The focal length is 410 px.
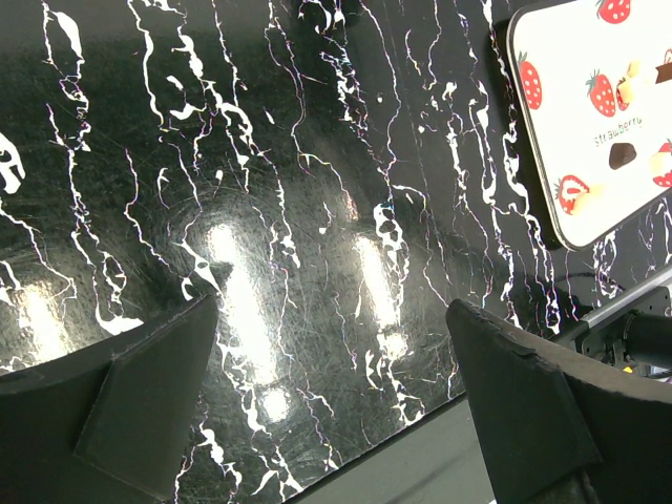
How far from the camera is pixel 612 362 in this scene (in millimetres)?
501

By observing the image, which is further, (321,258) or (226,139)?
(321,258)

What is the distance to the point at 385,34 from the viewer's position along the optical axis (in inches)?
13.96

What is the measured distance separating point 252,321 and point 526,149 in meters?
0.339

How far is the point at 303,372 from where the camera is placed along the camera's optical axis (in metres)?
0.328

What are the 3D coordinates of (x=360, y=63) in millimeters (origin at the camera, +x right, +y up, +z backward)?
(20, 163, -345)

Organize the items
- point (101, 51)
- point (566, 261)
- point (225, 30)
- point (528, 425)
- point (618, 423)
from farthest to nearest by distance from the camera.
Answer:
point (566, 261) > point (225, 30) > point (101, 51) > point (528, 425) > point (618, 423)

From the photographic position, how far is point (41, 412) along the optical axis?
62mm

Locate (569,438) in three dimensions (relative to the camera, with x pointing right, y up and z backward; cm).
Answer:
(4.3, -3.4, -7.4)

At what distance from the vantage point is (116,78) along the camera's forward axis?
0.866ft

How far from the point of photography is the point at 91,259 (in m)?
0.260

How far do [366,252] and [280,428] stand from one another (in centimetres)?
15.9

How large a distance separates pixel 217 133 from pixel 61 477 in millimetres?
260

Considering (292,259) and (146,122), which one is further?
(292,259)

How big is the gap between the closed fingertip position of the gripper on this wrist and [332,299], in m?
0.189

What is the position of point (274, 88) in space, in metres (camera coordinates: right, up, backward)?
(-0.048, 0.128, -0.312)

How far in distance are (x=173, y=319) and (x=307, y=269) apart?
0.214 meters

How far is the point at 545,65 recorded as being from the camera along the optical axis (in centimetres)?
44.2

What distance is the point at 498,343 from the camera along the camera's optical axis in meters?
0.107

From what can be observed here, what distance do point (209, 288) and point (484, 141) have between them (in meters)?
0.300

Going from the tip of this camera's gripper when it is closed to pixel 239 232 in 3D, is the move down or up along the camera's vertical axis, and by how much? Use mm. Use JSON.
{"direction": "up", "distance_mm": 36}

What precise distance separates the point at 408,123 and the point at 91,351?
0.332m

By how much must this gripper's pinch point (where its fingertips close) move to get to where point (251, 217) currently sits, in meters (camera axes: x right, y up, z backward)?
(-0.062, 0.048, -0.157)

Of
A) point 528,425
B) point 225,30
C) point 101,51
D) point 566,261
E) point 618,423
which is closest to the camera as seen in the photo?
point 618,423

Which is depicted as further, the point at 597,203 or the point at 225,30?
the point at 597,203

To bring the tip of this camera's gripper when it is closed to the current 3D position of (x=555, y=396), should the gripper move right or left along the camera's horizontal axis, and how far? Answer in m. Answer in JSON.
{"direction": "right", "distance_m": 0.044}

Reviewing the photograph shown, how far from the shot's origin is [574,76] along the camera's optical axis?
466 millimetres
